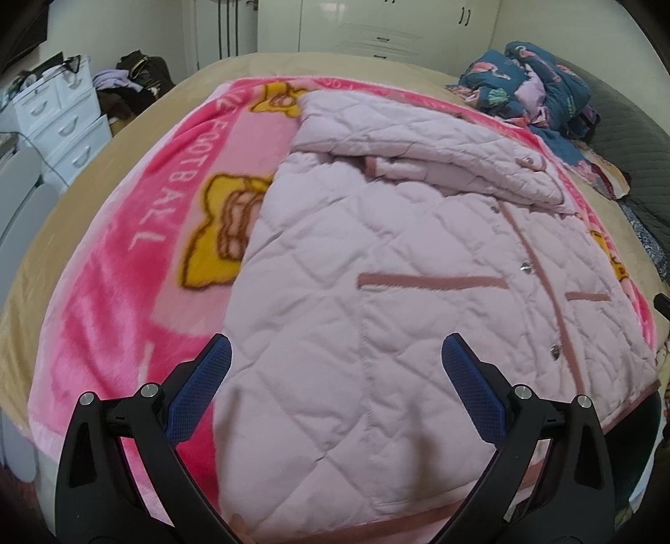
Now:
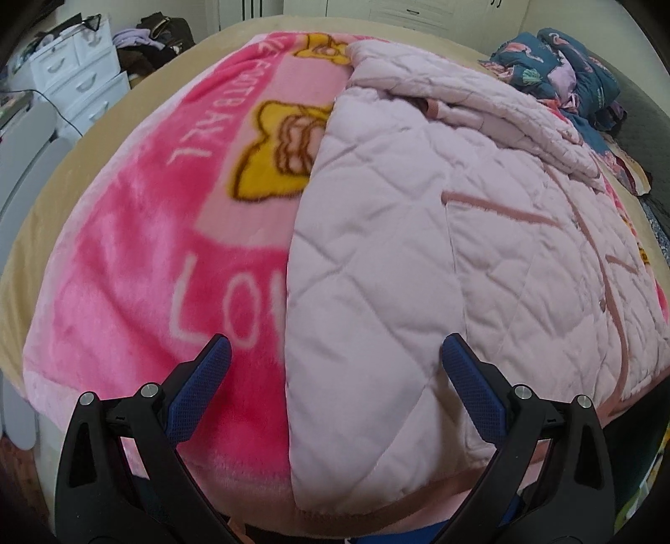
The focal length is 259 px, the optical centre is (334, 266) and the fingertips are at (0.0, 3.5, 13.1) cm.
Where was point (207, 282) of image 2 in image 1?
[163, 365]
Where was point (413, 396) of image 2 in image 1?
[304, 467]
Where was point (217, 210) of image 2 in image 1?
[169, 299]
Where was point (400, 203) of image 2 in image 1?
[313, 294]
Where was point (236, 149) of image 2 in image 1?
[186, 233]
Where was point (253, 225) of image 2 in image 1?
[197, 313]
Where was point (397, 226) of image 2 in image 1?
[305, 320]
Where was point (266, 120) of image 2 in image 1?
[213, 199]
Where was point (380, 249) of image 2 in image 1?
[287, 344]
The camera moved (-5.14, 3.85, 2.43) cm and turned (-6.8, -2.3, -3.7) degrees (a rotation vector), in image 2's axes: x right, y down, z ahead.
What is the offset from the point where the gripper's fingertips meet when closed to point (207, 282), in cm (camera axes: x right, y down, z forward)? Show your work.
In image 1: (163, 365)
Lens distortion: too large to triangulate
Depth ≈ 14.2 cm
Right of the camera ≈ -7.7 cm
Down from the camera ≈ 1.0 cm
From the fingertips = (right, down, depth) - fingertips = (-7.7, 1.0, 14.2) - (0.0, 3.5, 13.1) = (-7.7, -2.5, 1.1) cm
Between the fingers? no
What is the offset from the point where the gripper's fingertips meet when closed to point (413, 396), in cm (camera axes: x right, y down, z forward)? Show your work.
In image 1: (304, 467)
Lens distortion: too large to triangulate
Depth ≈ 9.8 cm
Right of the camera ≈ 3.4 cm
Down from the camera ≈ 5.7 cm
From the fingertips = (right, down, depth) - fingertips = (3.4, 5.7, 9.8) - (0.0, 3.5, 13.1) = (3.4, 2.2, -3.3) cm
Between the fingers? maybe
